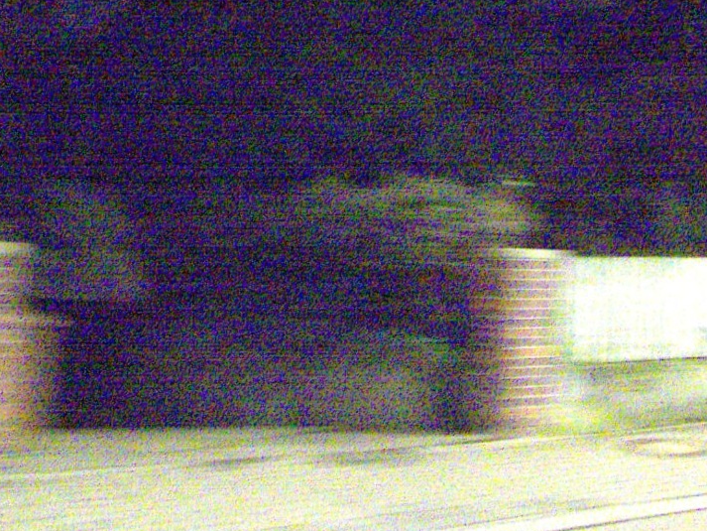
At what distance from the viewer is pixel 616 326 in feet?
30.7

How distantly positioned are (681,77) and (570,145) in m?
5.89

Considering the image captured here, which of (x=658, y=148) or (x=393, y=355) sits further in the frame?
(x=658, y=148)

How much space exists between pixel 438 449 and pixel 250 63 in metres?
9.30

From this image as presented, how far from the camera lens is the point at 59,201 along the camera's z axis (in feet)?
56.4

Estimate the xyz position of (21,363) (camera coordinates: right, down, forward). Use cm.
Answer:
(-253, 72, 729)

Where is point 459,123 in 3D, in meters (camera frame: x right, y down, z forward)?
(1.52, -1.98, 14.31)

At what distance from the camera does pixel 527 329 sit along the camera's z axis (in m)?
8.71

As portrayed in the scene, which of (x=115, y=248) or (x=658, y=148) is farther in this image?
(x=658, y=148)

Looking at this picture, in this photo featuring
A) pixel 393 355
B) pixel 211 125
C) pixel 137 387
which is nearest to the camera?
pixel 393 355

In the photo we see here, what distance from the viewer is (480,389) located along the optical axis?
29.2 ft

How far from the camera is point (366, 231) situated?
11.4 meters

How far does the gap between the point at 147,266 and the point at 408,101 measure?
6802 millimetres

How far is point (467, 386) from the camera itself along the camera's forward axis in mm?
9503

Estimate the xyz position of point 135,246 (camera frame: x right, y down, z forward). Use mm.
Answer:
(-4027, -332, 17771)

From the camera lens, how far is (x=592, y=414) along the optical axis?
909 cm

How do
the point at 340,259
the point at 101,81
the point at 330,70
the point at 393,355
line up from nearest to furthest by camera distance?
1. the point at 393,355
2. the point at 340,259
3. the point at 330,70
4. the point at 101,81

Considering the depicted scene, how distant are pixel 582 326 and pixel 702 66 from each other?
3146 cm

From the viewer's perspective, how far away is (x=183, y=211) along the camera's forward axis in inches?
620

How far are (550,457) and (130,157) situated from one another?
25871mm

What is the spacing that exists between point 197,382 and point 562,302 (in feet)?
26.3

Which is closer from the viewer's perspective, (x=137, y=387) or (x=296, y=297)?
(x=296, y=297)

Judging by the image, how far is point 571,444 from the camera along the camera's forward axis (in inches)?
329
